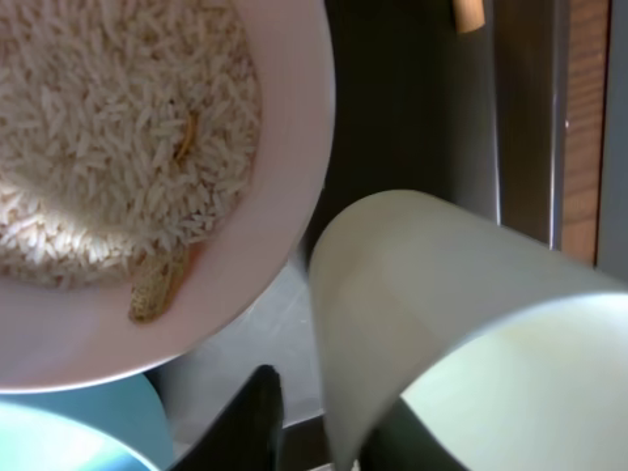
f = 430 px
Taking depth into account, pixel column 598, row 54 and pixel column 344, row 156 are 9.1 centimeters apart.
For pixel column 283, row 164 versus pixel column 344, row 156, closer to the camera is pixel column 283, row 164.
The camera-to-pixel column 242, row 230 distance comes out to 10.1 centimeters.
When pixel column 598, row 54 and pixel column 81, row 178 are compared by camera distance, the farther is pixel column 598, row 54.
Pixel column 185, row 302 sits 10.0 centimeters from the camera.
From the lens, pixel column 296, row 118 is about 9.0 centimeters away.
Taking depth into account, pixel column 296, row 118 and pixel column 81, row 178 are 5.5 centimeters apart.
